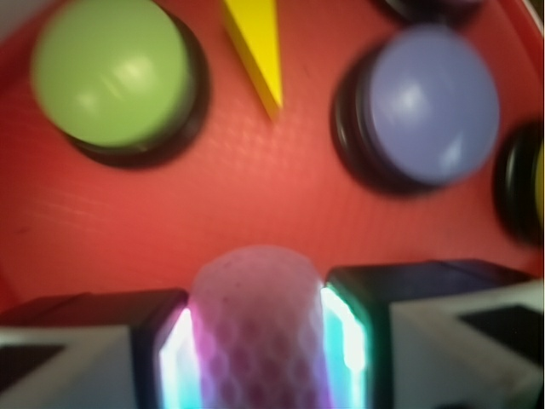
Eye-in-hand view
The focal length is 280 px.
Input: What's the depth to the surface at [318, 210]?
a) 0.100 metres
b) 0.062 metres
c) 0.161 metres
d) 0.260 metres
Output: c)
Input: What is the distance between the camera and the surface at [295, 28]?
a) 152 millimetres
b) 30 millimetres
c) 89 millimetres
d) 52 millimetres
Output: a)
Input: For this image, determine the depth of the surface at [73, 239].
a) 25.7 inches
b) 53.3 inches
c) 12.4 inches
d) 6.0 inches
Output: d)
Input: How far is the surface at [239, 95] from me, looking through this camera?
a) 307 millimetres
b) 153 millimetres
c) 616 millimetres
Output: b)
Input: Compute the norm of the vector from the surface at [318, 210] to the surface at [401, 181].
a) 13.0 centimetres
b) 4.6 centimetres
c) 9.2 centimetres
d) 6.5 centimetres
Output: b)
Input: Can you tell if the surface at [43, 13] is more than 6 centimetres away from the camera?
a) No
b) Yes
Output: b)
